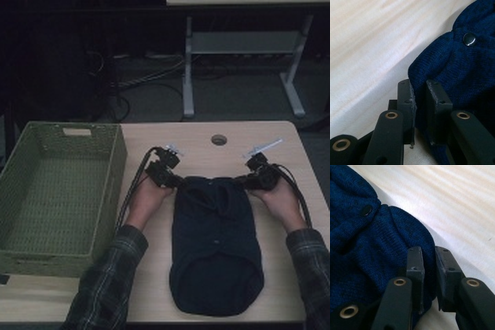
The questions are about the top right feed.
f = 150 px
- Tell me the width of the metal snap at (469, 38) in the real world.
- 1.1 cm
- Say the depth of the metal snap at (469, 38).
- 12.2 cm
